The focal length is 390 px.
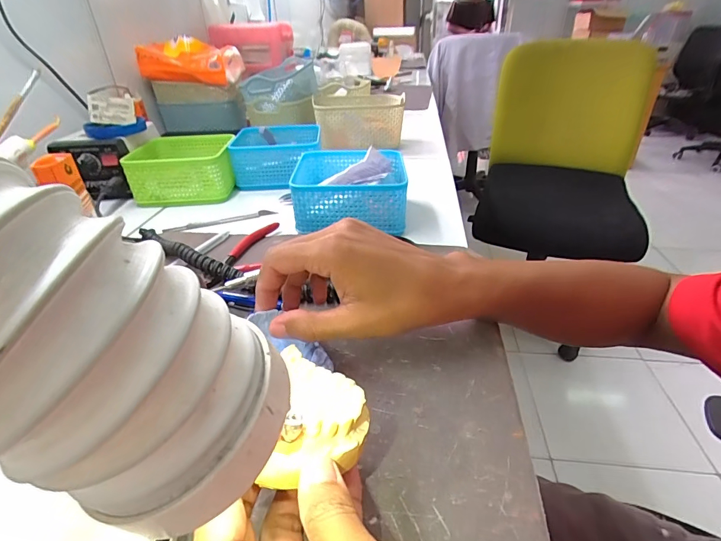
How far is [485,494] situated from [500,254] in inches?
39.83

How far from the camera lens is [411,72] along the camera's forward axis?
1.746 meters

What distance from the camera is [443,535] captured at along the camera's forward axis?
0.612 ft

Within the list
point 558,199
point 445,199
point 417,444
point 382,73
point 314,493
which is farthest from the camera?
point 382,73

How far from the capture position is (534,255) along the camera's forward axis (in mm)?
1166

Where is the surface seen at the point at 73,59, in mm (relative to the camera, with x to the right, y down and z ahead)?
(-457, -335, 624)

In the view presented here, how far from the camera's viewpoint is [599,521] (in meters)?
0.376

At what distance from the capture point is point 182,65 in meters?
0.693

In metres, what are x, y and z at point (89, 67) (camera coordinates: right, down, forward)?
(-0.443, -0.332, 0.642)

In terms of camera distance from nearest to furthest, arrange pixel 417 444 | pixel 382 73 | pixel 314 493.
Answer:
pixel 314 493, pixel 417 444, pixel 382 73

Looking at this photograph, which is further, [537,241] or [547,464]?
[537,241]

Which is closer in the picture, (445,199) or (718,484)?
(445,199)

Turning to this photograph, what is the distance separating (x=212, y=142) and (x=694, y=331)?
2.066 feet

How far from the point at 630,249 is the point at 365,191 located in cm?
97.3

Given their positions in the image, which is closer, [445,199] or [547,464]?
[445,199]

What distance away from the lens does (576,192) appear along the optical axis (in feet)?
4.257

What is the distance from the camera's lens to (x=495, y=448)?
223 mm

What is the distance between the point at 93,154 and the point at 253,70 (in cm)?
57.2

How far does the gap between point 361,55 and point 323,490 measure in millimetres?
1812

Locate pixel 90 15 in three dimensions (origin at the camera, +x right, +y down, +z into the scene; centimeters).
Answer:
(-42.3, -40.0, 61.4)

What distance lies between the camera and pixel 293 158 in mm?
558

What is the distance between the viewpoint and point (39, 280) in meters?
0.071

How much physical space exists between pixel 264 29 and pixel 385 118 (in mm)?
410
